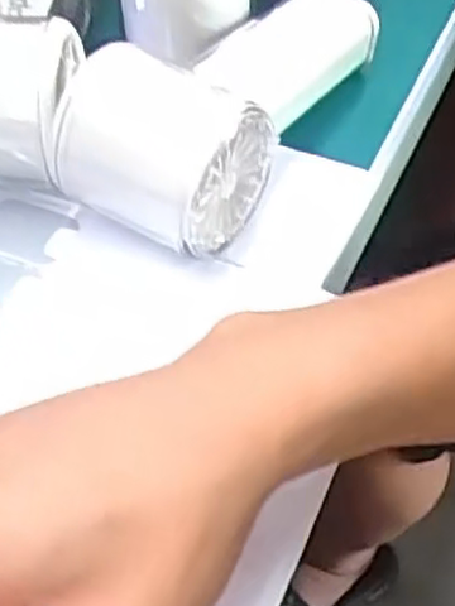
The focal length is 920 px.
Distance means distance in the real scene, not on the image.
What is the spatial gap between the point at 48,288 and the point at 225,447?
14.8 cm

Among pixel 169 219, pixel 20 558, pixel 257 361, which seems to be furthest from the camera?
pixel 169 219

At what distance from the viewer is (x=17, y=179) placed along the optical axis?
34.5 centimetres

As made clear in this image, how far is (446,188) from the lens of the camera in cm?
95.8

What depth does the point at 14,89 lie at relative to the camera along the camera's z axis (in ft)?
1.088

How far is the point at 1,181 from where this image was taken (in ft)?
1.131

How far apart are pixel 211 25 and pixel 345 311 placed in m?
0.189

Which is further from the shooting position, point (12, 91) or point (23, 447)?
point (12, 91)

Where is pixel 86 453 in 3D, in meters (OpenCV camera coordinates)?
(-0.031, 0.033, 0.199)

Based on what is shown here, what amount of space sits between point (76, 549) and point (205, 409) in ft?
0.140

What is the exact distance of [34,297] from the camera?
0.327m

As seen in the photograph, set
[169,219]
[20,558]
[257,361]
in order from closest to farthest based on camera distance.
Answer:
1. [20,558]
2. [257,361]
3. [169,219]

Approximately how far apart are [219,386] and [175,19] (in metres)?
0.219

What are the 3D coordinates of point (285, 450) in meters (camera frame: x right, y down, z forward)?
(0.013, 0.034, 0.207)

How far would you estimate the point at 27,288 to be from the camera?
1.076ft

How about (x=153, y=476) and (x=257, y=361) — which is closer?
(x=153, y=476)

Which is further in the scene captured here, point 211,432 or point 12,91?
point 12,91

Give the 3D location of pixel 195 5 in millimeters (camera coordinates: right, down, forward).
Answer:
(-12, -117, 380)

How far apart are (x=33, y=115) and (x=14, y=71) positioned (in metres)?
0.018

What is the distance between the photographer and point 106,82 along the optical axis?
32.1cm

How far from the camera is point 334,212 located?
0.382 metres

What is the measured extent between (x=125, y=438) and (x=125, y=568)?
2.9cm

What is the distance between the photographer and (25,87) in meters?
0.331
